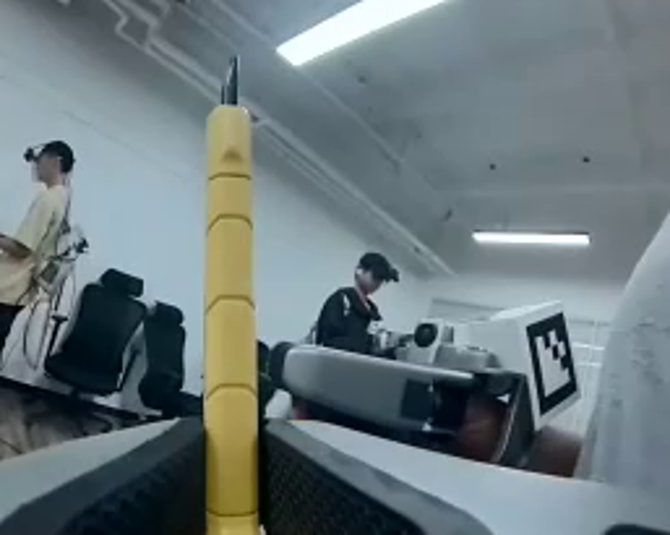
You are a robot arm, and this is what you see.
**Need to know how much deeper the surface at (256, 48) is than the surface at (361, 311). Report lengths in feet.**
approximately 3.1 feet

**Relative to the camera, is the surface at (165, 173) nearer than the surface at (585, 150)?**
yep

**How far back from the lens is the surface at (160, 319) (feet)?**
approximately 9.8 feet

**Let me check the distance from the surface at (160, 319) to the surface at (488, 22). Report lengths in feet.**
approximately 11.3 feet

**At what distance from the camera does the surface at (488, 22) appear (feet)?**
approximately 8.6 feet

